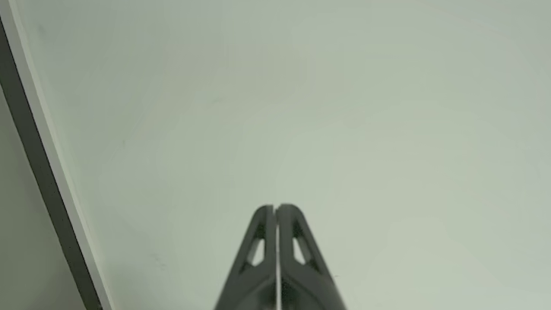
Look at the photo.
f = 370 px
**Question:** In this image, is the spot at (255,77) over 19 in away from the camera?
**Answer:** yes

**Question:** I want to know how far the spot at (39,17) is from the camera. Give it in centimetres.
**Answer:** ~59.9 cm

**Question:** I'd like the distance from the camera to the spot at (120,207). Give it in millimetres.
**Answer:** ~748 mm

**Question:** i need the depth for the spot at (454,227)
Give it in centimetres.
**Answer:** ~74.0 cm

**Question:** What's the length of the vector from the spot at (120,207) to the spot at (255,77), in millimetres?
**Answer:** ~388 mm

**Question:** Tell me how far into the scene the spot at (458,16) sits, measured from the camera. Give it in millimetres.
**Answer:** ~584 mm

